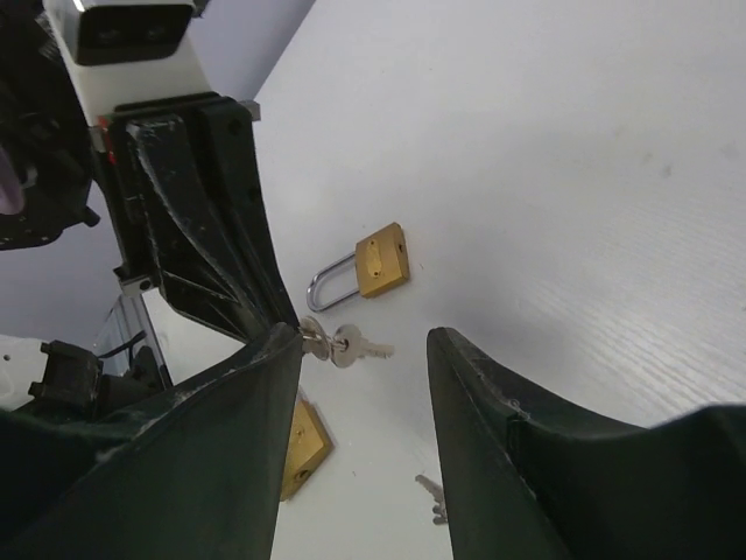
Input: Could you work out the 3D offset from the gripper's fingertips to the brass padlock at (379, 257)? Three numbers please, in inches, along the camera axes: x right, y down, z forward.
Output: (0.4, -1.4, 9.5)
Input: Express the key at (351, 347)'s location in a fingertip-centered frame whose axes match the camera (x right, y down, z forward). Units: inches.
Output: (-0.2, 0.5, 2.3)
